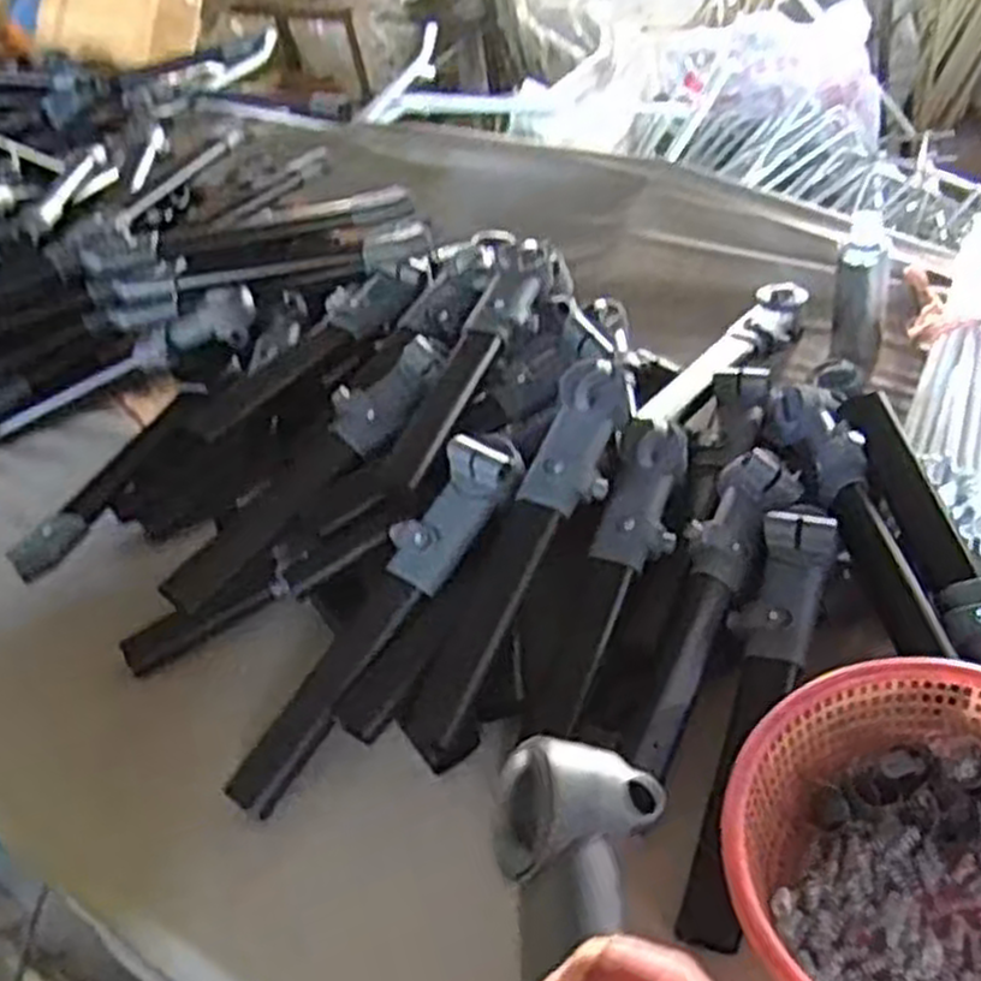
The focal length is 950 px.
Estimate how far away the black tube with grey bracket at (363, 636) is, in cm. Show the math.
Edges: (499, 438), (248, 811)
True size ≈ 40.8 cm
Size in the image = √((499 - 248)² + (811 - 438)²) = 450 px
Distance from the camera = focal length × true size / size in the image = 950 × 40.8 / 450 = 86.1 cm
